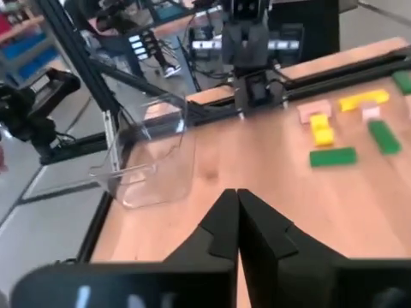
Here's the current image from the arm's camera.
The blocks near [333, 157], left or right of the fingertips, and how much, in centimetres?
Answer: Right 19.4 centimeters.
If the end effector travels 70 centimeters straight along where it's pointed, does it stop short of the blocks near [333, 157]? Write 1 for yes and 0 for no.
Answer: 0
